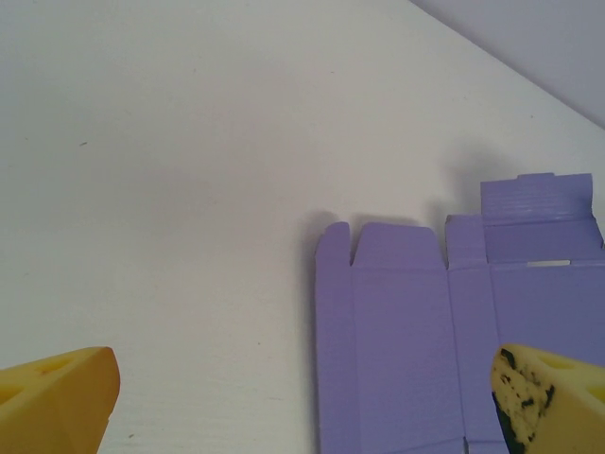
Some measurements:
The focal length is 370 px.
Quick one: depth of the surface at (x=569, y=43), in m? 0.475m.
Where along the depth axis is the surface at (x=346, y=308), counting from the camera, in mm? 285mm.
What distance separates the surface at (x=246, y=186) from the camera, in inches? 11.0in.
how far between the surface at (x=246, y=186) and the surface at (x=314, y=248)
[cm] 7.1cm.
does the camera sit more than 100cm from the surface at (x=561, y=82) Nope.
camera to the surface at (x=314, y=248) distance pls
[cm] 29.0cm.
